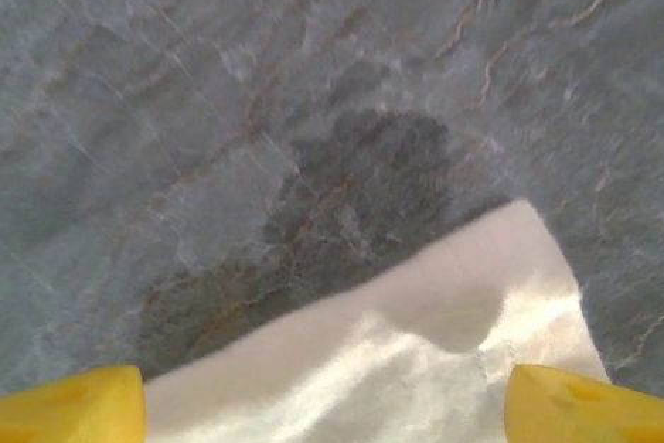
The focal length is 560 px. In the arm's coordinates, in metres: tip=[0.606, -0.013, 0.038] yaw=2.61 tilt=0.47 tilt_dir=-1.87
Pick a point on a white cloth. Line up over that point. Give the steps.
White cloth: at (353, 412)
Where the gripper would land: (331, 368)
Offset right in the image ~ 0.004 m
Offset up in the image ~ -0.009 m
Image right, in the arm's axes = (cos(yaw), sin(yaw)) = (cos(2.61), sin(2.61)) = (-0.862, 0.507)
Image up, in the arm's axes = (-sin(yaw), cos(yaw)) = (-0.507, -0.862)
Move = offset right * image right + offset up * image up = 0.004 * (-0.862, 0.507) + (-0.009) * (-0.507, -0.862) = (0.001, 0.010) m
New position = tip + move = (0.606, -0.013) + (0.001, 0.010) = (0.607, -0.003) m
Distance to move = sqrt(0.001**2 + 0.010**2) = 0.010 m
Lined up already (within 0.02 m)? 0.010 < 0.02, so yes
